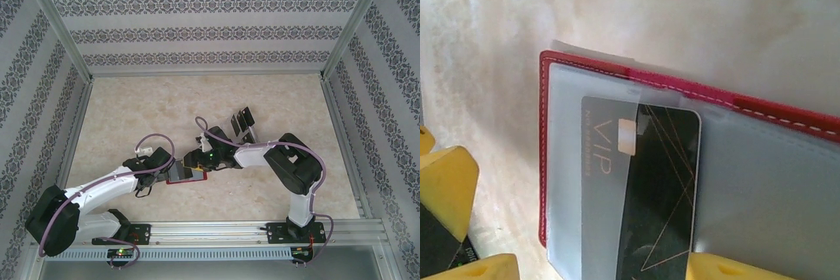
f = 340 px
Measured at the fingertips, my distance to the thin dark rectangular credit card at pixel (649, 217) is 1.1 in.
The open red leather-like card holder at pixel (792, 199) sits 2.0 in from the gripper's fingertips.
